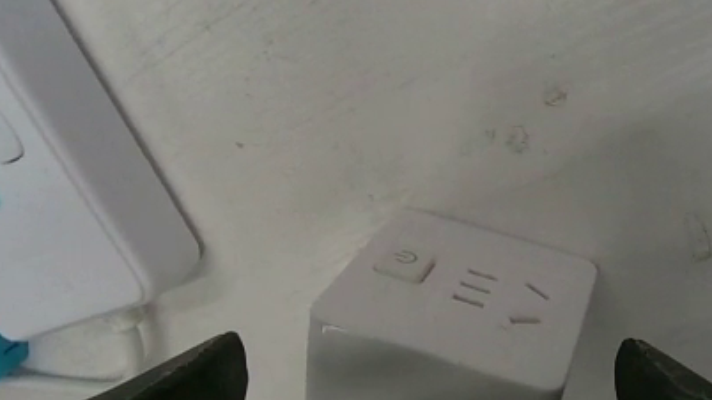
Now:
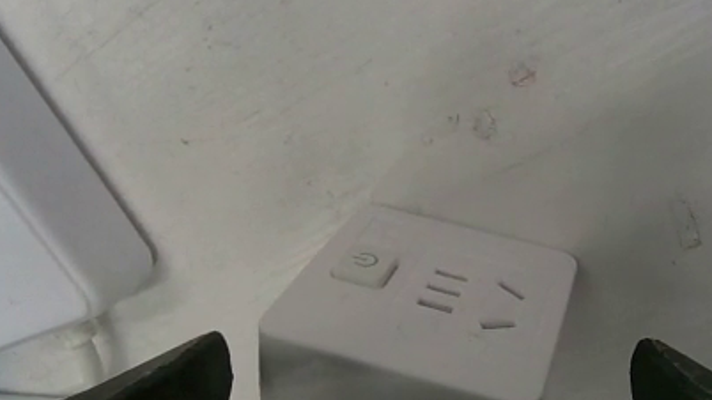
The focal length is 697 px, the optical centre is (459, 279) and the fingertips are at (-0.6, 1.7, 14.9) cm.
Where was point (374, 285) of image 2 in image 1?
[413, 280]
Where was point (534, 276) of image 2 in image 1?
[557, 279]
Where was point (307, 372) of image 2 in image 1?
[350, 356]
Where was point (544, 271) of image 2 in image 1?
[567, 275]
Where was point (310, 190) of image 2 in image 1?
[353, 193]
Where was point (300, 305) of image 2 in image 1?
[346, 295]
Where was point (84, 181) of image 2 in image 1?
[143, 177]
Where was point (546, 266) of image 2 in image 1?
[569, 270]
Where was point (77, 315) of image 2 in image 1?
[130, 301]
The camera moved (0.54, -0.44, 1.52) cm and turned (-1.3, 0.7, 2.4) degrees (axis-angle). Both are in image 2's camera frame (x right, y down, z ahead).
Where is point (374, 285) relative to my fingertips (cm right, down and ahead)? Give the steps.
Match in image 1: (413, 280)
Lens distortion: small
With the camera's turn undone = (413, 280) rotated by (1.3, -0.7, -2.4) degrees = (404, 266)
Shift in x = 404 - 374 = 30 px
Pixels from centre = 404 - 459 = -55 px
Depth = (focal length * move right - pixels from centre * move ahead) / shift = (697 * 0.54 - (-55) * 1.52) / 30 = (376.38 - (-83.6)) / 30 = 459.98 / 30 = 15.3 cm
Right of the camera = (x - centre x) * depth / focal length = (374 - 459) * 15.3 / 697 = -1.9 cm
Down from the camera = (y - centre y) * depth / focal length = (285 - 279) * 15.3 / 697 = 0.1 cm
Offset = (right, down, depth) - fingertips = (-1.9, 0.1, 15.3) - (-0.6, 1.7, 14.9) = (-1.3, -1.6, 0.4) cm
Is that point where the fingertips would close? maybe
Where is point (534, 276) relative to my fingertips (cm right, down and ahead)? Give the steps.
Match in image 1: (557, 279)
Lens distortion: small
With the camera's turn undone = (557, 279) rotated by (1.3, -0.7, -2.4) degrees = (548, 259)
Shift in y = 259 - 276 = -17 px
Pixels from centre = 259 - 279 = -20 px
Depth = (focal length * move down - pixels from centre * move ahead) / shift = (697 * (-0.44) - (-20) * 1.52) / (-17) = (-306.68 - (-30.4)) / (-17) = -276.28 / (-17) = 16.3 cm
Right of the camera = (x - centre x) * depth / focal length = (534 - 459) * 16.3 / 697 = 1.8 cm
Down from the camera = (y - centre y) * depth / focal length = (276 - 279) * 16.3 / 697 = -0.1 cm
Offset = (right, down, depth) - fingertips = (1.8, -0.1, 16.3) - (-0.6, 1.7, 14.9) = (2.4, -1.8, 1.4) cm
Is that point where the fingertips would close? no
